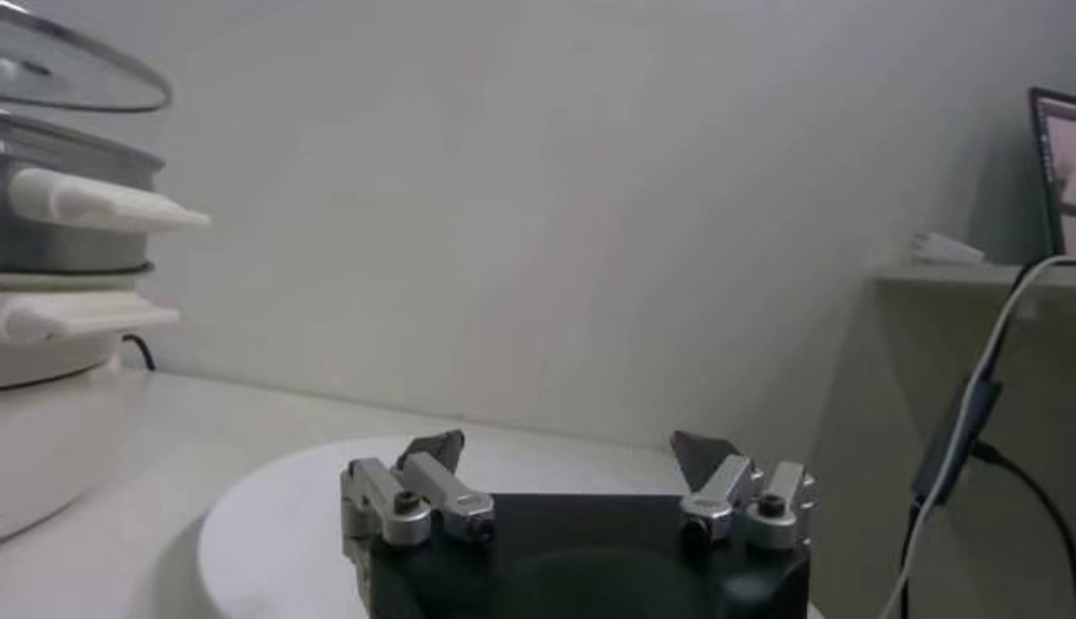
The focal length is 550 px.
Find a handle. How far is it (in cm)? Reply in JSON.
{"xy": [58, 199], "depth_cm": 25.2}
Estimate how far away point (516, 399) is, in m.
0.679
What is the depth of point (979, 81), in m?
0.737
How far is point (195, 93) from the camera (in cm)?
60.5
